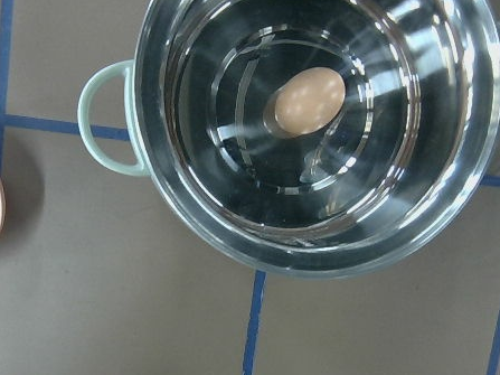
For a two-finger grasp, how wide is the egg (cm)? 5.6 cm.
